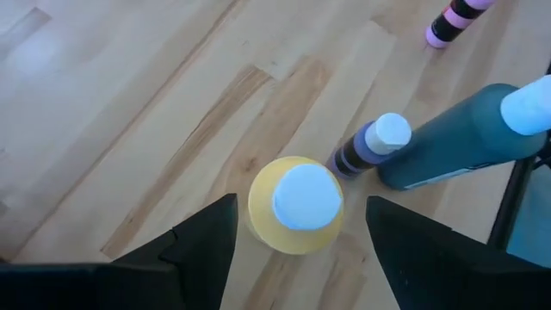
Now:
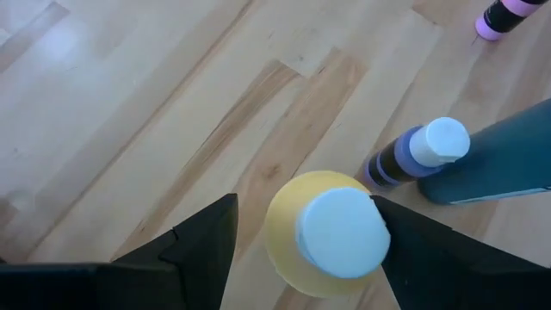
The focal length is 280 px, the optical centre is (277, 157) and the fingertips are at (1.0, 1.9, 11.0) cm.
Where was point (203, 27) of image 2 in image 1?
[183, 34]
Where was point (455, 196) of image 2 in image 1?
[407, 181]
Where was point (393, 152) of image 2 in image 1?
[353, 144]
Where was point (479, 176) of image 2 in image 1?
[422, 162]
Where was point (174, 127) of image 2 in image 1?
[156, 127]
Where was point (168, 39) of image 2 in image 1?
[150, 44]
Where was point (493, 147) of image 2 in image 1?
[431, 137]
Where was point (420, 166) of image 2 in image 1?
[374, 154]
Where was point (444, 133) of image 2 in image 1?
[390, 126]
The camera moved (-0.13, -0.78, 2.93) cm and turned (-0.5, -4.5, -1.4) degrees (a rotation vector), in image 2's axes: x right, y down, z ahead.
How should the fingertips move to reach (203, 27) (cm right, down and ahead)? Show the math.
Same point in image 1: (183, 34)
Lens distortion: small
Corrected for the turn = (183, 34) rotated by (0.5, 4.5, 1.4) degrees = (210, 32)
Shift in x = 210 - 203 = 7 px, too small to triangulate
Estimated depth ≈ 28.5 cm
Right of the camera ≈ -7.6 cm
Down from the camera ≈ -13.4 cm
Offset = (right, down, depth) - fingertips = (-7.6, -13.4, 28.5) - (1.0, 1.9, 11.0) = (-8.6, -15.3, 17.5) cm
If I closed now, would that point be between the fingertips? no
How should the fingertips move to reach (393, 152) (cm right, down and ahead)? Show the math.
Same point in image 1: (353, 144)
Lens distortion: small, but the parallax is too slight for a reliable depth
Estimated depth ≈ 19.9 cm
Right of the camera = (x - centre x) × depth / focal length = (393 - 277) × 19.9 / 280 = 8.2 cm
Down from the camera = (y - centre y) × depth / focal length = (152 - 157) × 19.9 / 280 = -0.4 cm
Offset = (right, down, depth) - fingertips = (8.2, -0.4, 19.9) - (1.0, 1.9, 11.0) = (7.2, -2.3, 8.9) cm
If I closed now, would that point be between the fingertips? no
